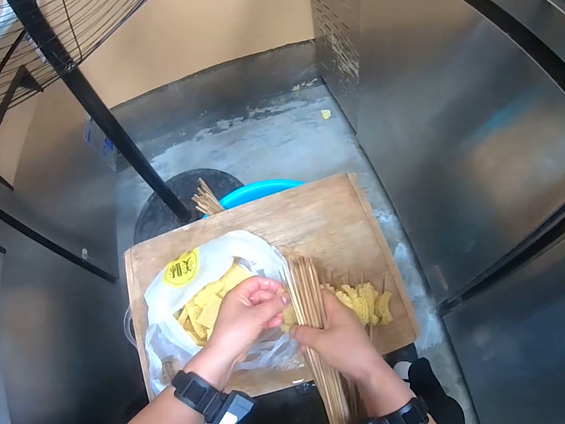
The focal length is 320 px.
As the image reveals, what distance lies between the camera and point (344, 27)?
730 mm

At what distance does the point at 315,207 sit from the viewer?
1.935 feet

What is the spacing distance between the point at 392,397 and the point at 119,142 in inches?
26.58

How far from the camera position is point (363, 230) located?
1.813 feet

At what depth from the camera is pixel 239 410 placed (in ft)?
0.996

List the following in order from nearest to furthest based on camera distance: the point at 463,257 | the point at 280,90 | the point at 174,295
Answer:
1. the point at 174,295
2. the point at 463,257
3. the point at 280,90

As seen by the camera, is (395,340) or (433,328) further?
(433,328)

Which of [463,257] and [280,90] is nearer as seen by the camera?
[463,257]

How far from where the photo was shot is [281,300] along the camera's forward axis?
15.61 inches

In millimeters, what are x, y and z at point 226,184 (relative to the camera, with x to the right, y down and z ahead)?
(-184, -92, 1048)

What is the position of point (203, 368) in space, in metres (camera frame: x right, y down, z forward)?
(-0.088, 0.171, 0.315)

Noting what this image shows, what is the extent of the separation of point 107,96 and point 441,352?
129.2 centimetres

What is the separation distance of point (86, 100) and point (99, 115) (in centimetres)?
5.0

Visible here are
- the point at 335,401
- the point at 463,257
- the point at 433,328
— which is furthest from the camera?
the point at 433,328

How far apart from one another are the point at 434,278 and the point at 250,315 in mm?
508

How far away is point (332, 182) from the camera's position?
0.613 metres

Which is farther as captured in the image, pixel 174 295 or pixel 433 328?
pixel 433 328

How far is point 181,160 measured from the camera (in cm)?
118.6

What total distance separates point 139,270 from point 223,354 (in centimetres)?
33.8

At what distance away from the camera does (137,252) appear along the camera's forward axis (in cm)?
59.6

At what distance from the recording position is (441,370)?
739mm

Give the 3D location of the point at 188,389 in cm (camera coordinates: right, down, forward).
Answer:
(-10.2, 18.8, 29.6)

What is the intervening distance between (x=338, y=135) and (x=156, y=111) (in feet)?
2.257
